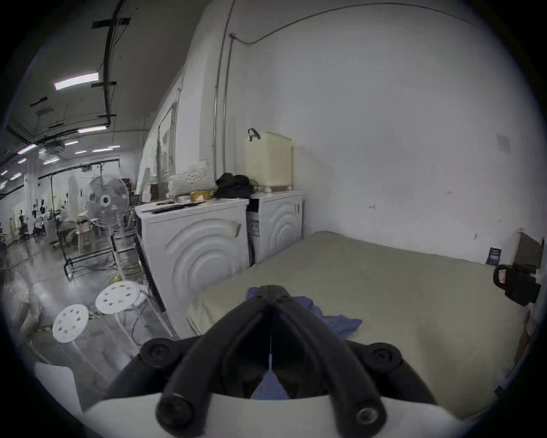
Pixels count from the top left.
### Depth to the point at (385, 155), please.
38.2 in

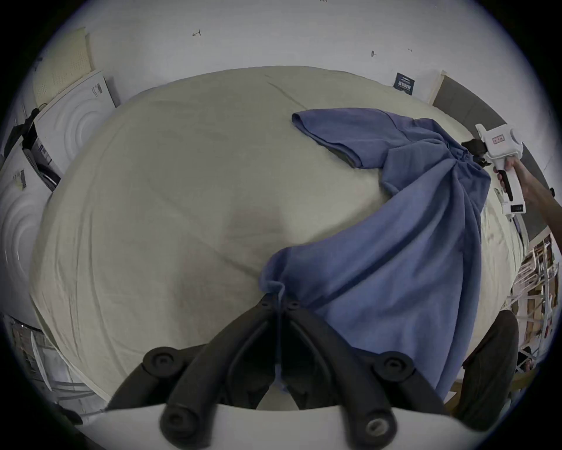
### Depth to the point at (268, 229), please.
5.5 in

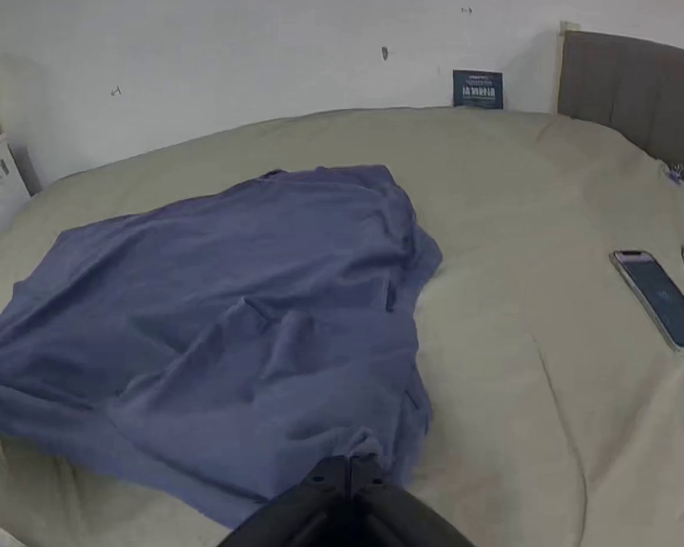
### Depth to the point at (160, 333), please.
10.3 in

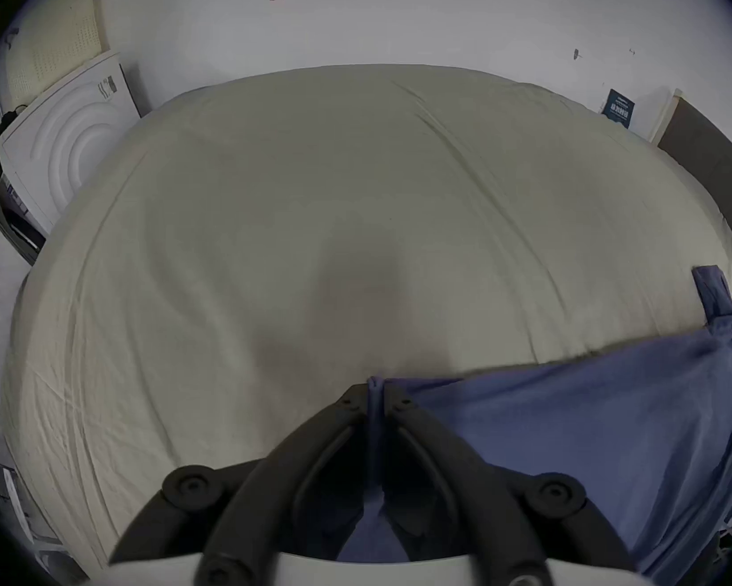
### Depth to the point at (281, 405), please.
4.7 in

